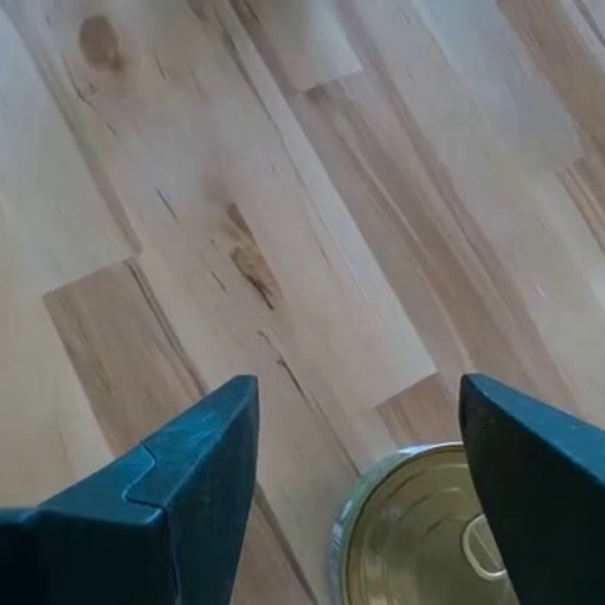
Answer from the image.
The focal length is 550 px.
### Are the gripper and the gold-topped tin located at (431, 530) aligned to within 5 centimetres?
Nope

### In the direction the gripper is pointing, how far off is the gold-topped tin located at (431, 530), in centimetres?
5.1 centimetres

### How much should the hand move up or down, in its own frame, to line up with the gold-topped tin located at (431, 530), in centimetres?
8.2 centimetres down

